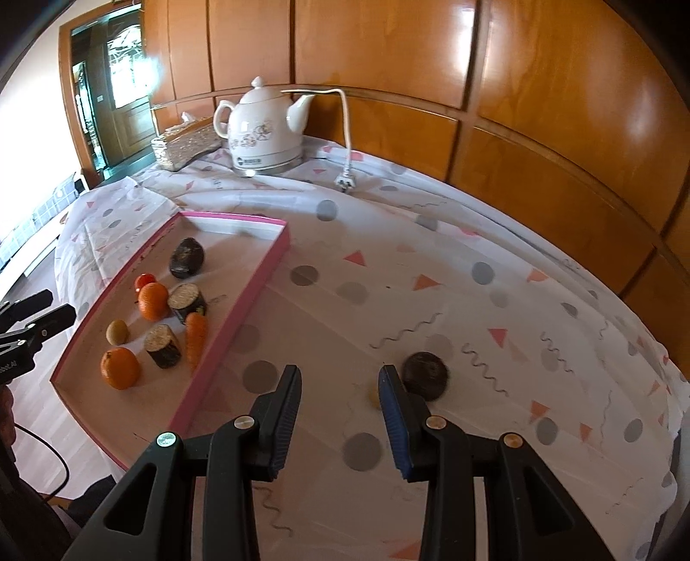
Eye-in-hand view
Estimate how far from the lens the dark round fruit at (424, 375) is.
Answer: ~20.0 cm
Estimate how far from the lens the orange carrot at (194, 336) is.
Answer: ~21.1 cm
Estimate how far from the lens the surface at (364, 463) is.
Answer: ~17.2 cm
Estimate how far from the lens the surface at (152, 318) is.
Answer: ~22.0 cm
